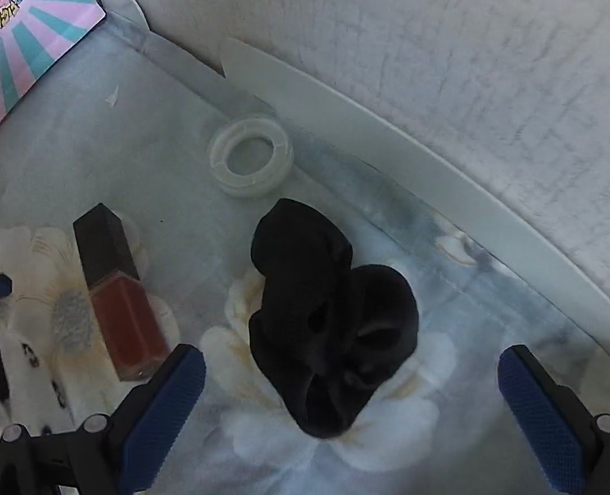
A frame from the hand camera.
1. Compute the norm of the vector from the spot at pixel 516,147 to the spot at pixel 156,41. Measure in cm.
My estimate is 26.7 centimetres.
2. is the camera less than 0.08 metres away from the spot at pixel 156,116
No
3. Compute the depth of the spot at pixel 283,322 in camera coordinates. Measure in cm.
14.0 centimetres or so.
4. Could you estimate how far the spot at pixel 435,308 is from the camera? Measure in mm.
I'd estimate 148 millimetres.
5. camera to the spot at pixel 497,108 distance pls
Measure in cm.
Looks like 9.9 centimetres.
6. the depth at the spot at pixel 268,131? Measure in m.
0.184 metres from the camera.
